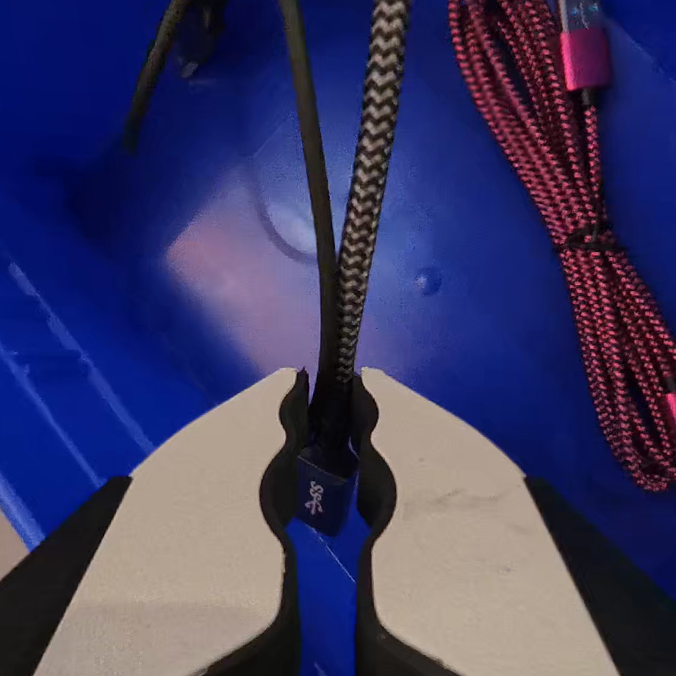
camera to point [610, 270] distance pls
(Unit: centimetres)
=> 18.3cm
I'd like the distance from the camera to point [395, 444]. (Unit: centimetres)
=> 9.9cm
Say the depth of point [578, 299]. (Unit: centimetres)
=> 18.5cm
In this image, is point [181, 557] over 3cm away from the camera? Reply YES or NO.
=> YES
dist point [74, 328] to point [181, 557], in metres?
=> 0.143m
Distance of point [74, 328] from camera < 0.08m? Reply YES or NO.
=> NO
